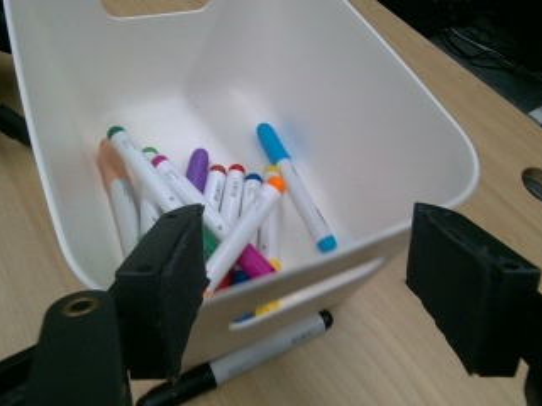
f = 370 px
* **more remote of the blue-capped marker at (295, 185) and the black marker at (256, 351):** The blue-capped marker.
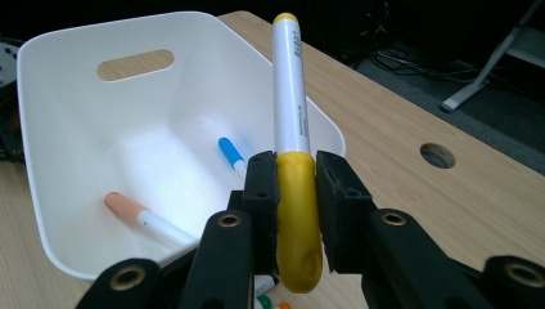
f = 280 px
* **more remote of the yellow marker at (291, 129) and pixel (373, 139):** Pixel (373, 139).
